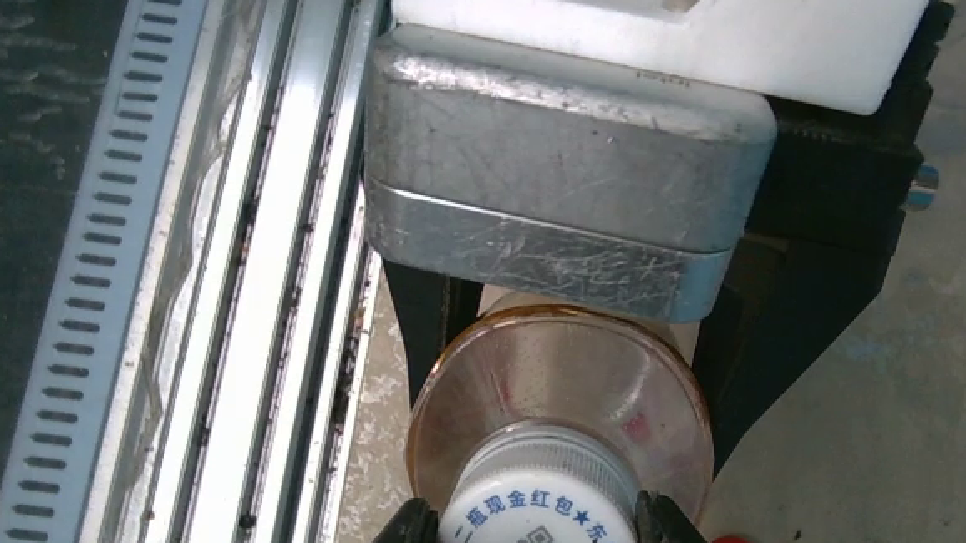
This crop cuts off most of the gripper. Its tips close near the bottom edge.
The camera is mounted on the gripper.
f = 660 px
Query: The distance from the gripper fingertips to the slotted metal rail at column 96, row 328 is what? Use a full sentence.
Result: The separation between the fingertips and the slotted metal rail at column 96, row 328 measures 12 inches.
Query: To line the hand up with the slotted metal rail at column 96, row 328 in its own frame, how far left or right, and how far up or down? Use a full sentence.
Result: The in-plane displacement from the gripper axis to the slotted metal rail at column 96, row 328 amounts to 9 inches to the left and 3 inches down.
